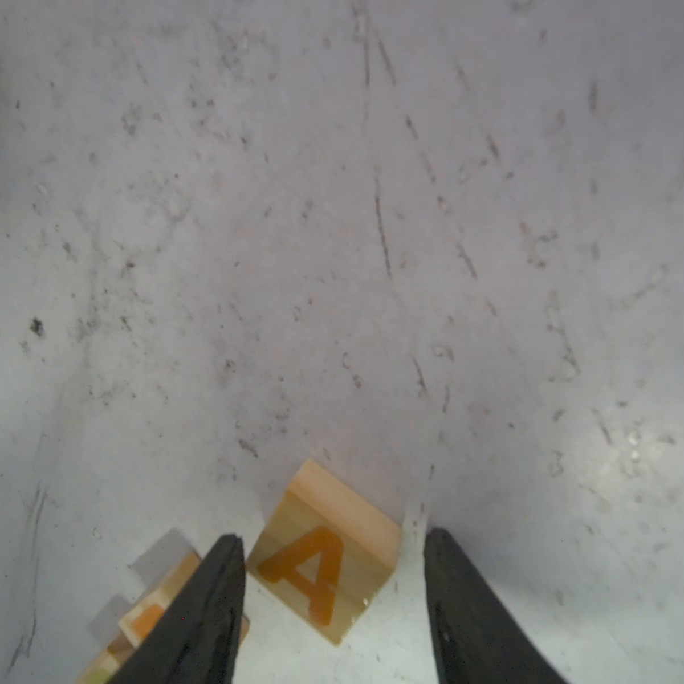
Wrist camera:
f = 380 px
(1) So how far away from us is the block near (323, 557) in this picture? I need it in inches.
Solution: It's 3.6in away.
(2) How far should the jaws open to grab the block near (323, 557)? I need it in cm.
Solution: Maybe 2.9cm.
